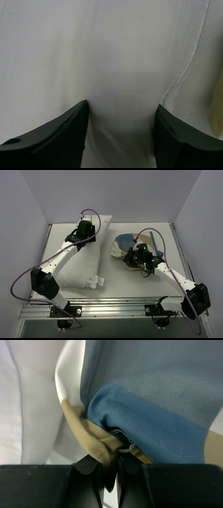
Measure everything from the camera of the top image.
please estimate depth for pixel (29, 167)
(Unit: cm) Answer in JSON. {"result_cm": 6}
Estimate the distance between the camera and pixel (172, 151). (Unit: cm) Answer in JSON. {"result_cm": 8}
What's the distance between pixel (55, 142) and pixel (162, 126)? (Unit: cm) Answer in JSON. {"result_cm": 5}
camera to pixel (165, 120) distance pls
(Unit: cm) Answer in JSON. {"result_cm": 10}
Give me the depth of pixel (81, 124). (Unit: cm) Answer in JSON. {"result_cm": 13}
distance camera pixel (69, 165)
(Unit: cm) Answer in JSON. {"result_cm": 10}
how about pixel (162, 126), is it farther than 20 cm from the camera
Answer in JSON. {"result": false}
Where along the depth axis is pixel (55, 142), counting from the camera? (Unit: cm) Answer in JSON. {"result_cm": 8}
